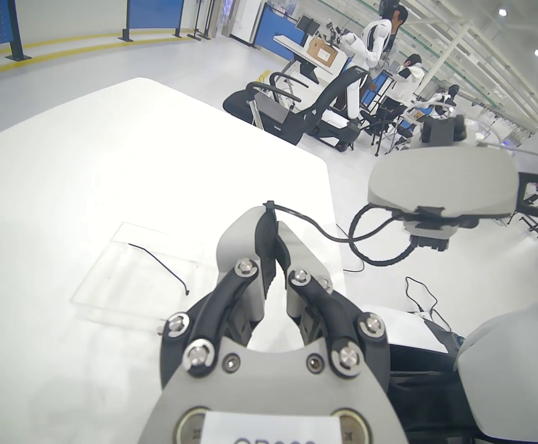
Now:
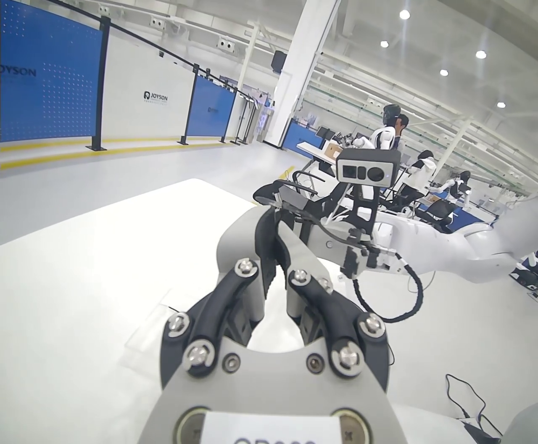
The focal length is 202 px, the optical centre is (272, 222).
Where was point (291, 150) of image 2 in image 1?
[266, 49]
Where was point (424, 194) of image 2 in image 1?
[409, 108]
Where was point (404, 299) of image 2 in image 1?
[375, 215]
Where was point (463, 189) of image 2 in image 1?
[448, 105]
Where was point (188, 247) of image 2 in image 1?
[144, 168]
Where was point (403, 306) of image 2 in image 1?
[374, 221]
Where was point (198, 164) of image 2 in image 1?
[150, 68]
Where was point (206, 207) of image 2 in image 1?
[162, 117]
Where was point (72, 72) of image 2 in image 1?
out of view
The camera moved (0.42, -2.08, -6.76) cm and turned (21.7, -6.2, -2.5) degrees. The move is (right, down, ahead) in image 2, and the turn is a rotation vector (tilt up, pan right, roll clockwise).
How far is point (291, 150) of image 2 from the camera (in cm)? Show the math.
In image 1: (266, 49)
Lens distortion: too large to triangulate
Depth by eye: about 527.5 cm
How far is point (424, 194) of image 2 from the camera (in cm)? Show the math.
In image 1: (409, 108)
Lens distortion: too large to triangulate
Depth by eye: about 322.0 cm
